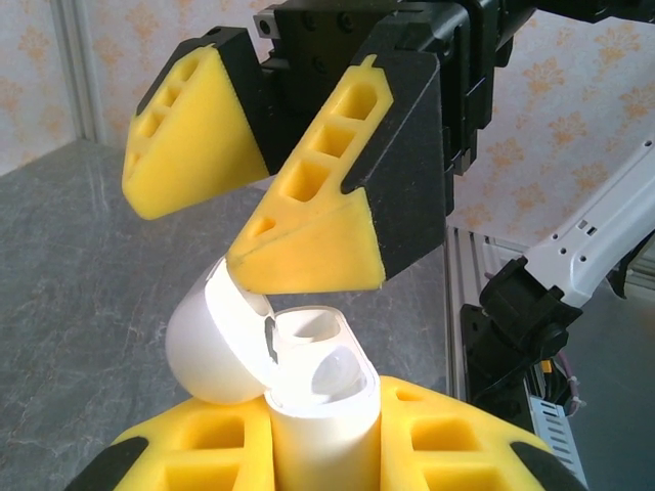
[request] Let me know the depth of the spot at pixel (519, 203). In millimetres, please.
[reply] 700 mm
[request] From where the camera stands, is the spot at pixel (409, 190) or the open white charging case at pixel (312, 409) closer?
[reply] the open white charging case at pixel (312, 409)
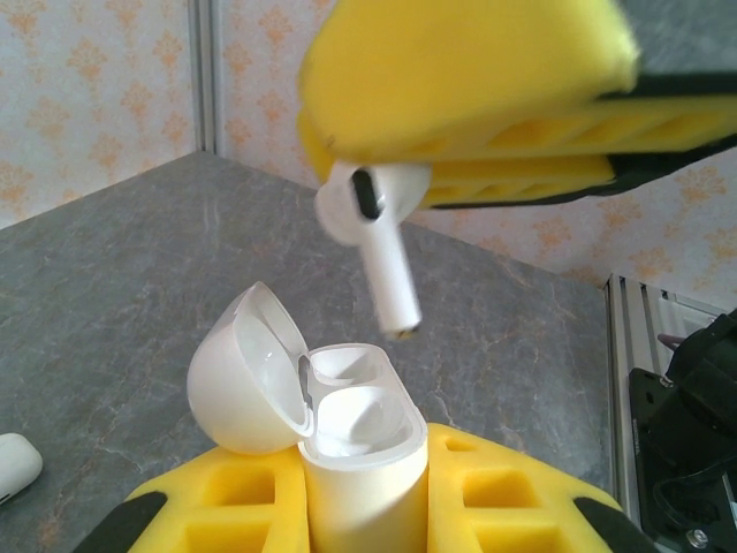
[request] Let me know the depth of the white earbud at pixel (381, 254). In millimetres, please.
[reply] 65 mm
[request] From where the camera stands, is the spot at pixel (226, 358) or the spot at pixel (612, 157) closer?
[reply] the spot at pixel (226, 358)
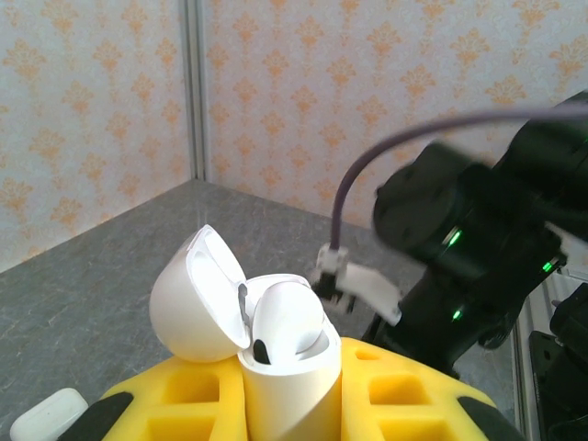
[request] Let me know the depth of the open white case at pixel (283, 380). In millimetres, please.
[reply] 65 mm
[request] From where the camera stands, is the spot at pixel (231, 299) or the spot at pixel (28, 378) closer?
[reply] the spot at pixel (231, 299)
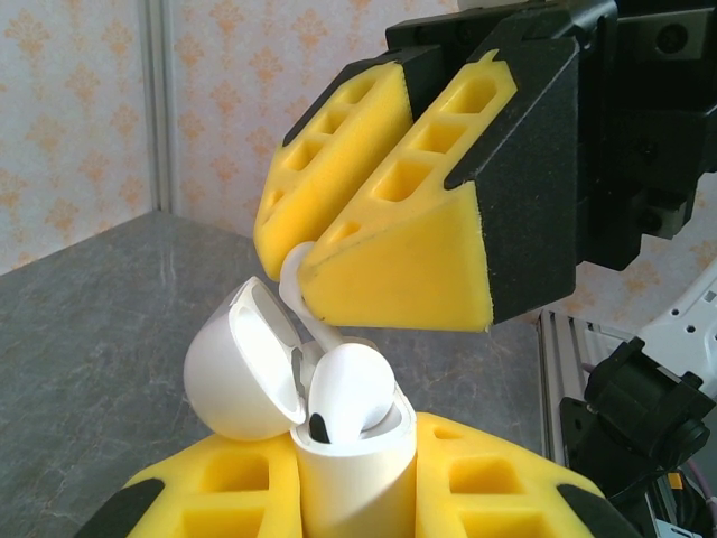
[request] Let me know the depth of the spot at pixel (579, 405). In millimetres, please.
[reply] 522 mm
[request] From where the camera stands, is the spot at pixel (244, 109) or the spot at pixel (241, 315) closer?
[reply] the spot at pixel (241, 315)
